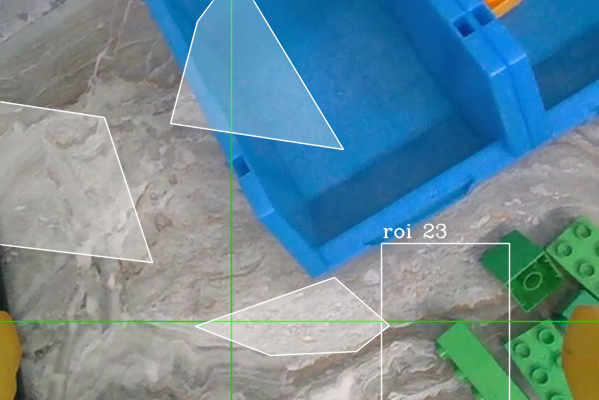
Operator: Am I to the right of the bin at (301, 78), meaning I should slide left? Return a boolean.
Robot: false
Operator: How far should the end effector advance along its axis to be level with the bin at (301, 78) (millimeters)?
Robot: around 334 mm
